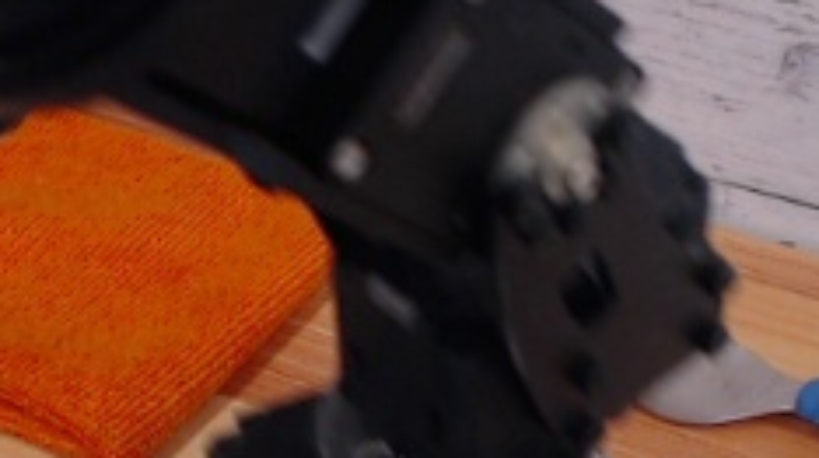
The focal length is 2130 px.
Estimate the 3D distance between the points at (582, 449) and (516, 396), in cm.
1.3
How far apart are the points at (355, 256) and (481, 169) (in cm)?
5.0
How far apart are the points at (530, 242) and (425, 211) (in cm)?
2.0
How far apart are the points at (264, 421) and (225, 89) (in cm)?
10.9
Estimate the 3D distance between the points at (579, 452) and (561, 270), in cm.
4.0
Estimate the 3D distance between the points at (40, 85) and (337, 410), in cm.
13.3
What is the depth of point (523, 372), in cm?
26.7
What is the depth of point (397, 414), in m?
0.296
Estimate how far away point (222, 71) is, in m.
0.204
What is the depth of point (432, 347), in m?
0.275
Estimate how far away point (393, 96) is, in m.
0.215
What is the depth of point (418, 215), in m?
0.231
